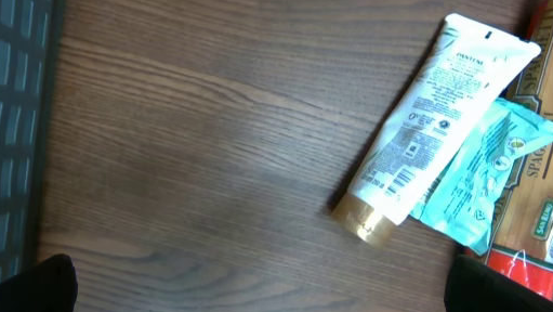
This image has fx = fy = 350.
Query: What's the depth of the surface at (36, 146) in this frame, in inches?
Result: 10.8in
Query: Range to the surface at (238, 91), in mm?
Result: 310mm
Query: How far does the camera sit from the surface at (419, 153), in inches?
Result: 11.1in
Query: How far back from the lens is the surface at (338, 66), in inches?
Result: 12.5in
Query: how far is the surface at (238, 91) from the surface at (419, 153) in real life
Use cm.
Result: 15.8cm
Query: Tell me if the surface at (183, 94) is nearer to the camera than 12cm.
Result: No
